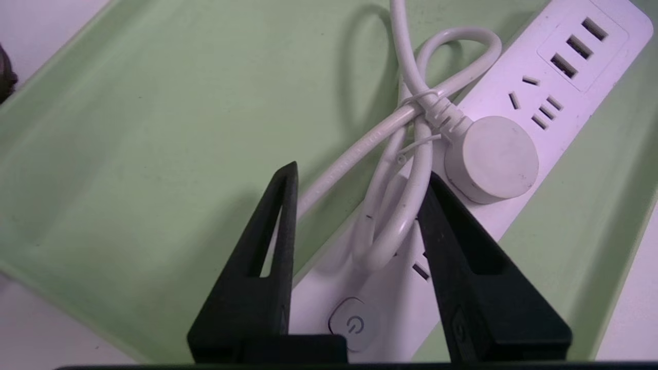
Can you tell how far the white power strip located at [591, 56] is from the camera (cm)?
16.9 centimeters from the camera.
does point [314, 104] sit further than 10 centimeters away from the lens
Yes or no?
yes
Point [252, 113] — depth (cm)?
It's 15.8 centimeters away.
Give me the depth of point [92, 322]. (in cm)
About 13.4 centimeters.
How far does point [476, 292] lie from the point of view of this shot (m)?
0.082 meters or so.
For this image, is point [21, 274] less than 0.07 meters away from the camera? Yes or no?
no
